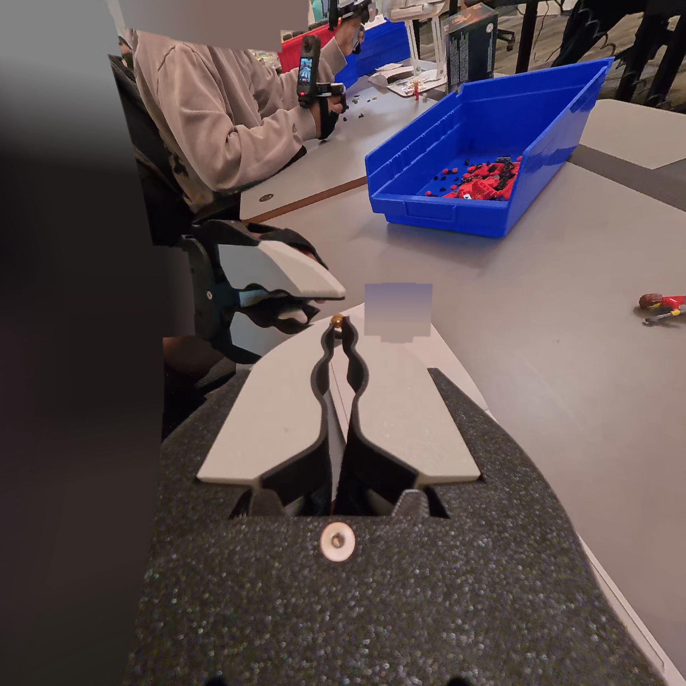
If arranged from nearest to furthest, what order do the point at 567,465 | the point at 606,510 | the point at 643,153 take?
the point at 606,510, the point at 567,465, the point at 643,153

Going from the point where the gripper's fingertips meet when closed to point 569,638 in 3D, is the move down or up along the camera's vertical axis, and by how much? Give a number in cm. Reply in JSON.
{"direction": "down", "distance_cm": 5.0}

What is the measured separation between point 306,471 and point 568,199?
1.691 ft

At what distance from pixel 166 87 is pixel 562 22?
17.633 ft

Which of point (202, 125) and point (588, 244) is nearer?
point (588, 244)

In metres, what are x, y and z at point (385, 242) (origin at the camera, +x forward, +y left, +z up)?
(0.447, -0.066, 0.157)

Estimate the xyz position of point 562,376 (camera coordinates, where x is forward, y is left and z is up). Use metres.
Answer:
(0.253, -0.193, -0.029)

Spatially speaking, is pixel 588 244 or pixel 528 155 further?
pixel 588 244

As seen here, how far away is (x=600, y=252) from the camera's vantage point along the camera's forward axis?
0.327 meters

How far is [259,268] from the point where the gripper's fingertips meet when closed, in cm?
5.7

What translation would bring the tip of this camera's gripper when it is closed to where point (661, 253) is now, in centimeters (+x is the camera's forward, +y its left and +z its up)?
(16.2, -33.9, 8.5)

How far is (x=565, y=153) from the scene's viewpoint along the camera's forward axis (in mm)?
418

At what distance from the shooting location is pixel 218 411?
0.261 feet

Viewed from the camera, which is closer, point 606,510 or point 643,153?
point 606,510

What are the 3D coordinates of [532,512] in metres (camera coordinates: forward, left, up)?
(0.057, -0.037, -0.034)

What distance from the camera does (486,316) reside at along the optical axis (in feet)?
1.025

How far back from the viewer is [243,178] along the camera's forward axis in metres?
0.679

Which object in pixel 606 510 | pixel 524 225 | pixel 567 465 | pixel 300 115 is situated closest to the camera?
pixel 606 510

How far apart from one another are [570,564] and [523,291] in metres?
0.329

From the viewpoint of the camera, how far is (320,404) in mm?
82

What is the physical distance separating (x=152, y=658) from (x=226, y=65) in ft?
3.182

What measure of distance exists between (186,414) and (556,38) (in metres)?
5.130

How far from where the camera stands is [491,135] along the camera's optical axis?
0.519 meters

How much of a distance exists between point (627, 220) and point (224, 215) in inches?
32.97

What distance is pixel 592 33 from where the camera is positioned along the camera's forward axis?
1731 millimetres

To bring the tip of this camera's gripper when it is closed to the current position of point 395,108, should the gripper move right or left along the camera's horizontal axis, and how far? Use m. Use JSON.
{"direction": "right", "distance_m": 0.152}

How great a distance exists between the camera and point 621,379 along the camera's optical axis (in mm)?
239
